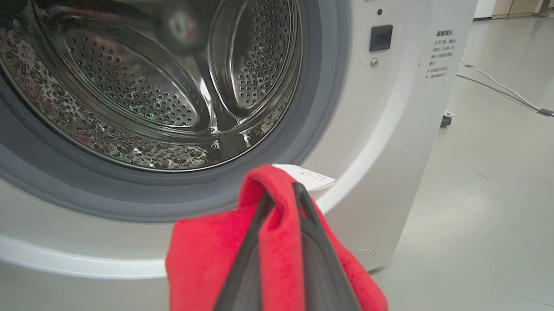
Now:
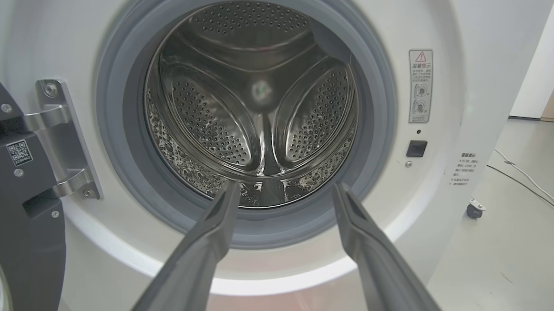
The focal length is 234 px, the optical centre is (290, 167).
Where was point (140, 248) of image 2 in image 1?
[76, 250]
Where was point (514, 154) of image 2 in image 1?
[471, 57]
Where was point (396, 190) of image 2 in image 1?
[365, 101]
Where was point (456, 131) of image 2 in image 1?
[427, 0]
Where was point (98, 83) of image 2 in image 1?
out of view
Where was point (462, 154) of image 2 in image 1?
[437, 33]
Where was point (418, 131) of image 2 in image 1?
[379, 12]
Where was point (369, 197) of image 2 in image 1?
[333, 121]
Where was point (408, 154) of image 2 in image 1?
[371, 48]
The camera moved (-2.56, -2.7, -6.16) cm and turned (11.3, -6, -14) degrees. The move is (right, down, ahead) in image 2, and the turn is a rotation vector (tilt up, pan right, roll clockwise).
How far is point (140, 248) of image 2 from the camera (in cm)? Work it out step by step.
In image 1: (76, 250)
Lens distortion: too large to triangulate
Depth ≈ 31.7 cm
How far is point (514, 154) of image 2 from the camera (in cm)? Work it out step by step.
In image 1: (471, 57)
Lens distortion: too large to triangulate
Depth ≈ 165.0 cm
